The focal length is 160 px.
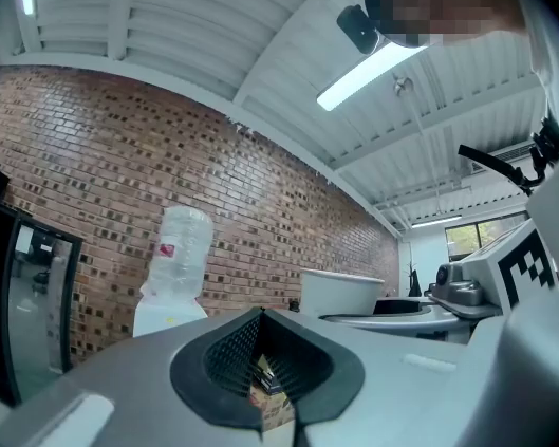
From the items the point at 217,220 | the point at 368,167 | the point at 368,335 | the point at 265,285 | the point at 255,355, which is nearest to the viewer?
the point at 368,335

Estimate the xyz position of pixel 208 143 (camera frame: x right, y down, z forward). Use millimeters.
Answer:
(-555, -663, 1145)

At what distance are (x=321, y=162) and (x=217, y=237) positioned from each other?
1753 millimetres

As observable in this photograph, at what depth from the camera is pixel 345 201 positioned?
2.295 m

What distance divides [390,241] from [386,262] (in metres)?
0.722

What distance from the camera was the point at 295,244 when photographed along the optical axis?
1.481m

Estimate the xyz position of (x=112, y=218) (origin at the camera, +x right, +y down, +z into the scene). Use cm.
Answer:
(-96.4, -5.0, 63.9)

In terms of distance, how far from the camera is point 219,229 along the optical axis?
1061 millimetres

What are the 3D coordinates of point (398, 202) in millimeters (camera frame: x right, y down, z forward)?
(2231, -417, 2674)

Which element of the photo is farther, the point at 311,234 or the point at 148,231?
the point at 311,234

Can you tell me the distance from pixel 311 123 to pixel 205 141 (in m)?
1.324

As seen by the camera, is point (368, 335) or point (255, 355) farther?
point (255, 355)

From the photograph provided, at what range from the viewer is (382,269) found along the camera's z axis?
2818 mm

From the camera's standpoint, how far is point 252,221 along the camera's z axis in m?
1.243

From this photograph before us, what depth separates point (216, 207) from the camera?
1.081 metres

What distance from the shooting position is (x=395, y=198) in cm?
273.4

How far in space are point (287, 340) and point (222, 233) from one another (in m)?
1.076

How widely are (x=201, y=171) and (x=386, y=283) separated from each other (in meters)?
3.720

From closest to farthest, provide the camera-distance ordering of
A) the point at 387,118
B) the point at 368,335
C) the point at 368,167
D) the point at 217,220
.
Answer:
1. the point at 368,335
2. the point at 217,220
3. the point at 387,118
4. the point at 368,167

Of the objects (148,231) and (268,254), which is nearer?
(148,231)

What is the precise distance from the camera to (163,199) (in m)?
0.859

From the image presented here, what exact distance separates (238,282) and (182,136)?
1.189 meters

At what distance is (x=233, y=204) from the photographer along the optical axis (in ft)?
3.847
